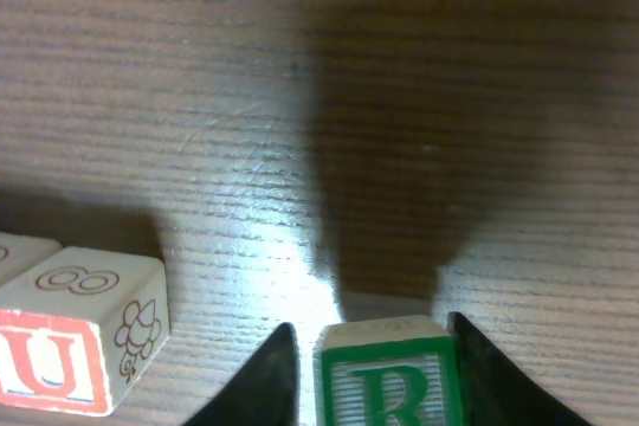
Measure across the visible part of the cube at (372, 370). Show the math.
True span ~ 2.8 cm
Endpoints: (321, 370), (456, 370)
Apparent span = 456 - 321 = 135 px
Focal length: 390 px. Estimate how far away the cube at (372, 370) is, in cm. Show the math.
Depth = focal length * true span / apparent span = 390 * 2.8 / 135 = 8.1 cm
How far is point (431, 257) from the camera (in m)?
0.109
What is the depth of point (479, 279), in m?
0.111
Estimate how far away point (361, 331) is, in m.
0.088
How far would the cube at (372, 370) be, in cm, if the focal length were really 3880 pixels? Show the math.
Depth = focal length * true span / apparent span = 3880 * 2.8 / 135 = 80.5 cm
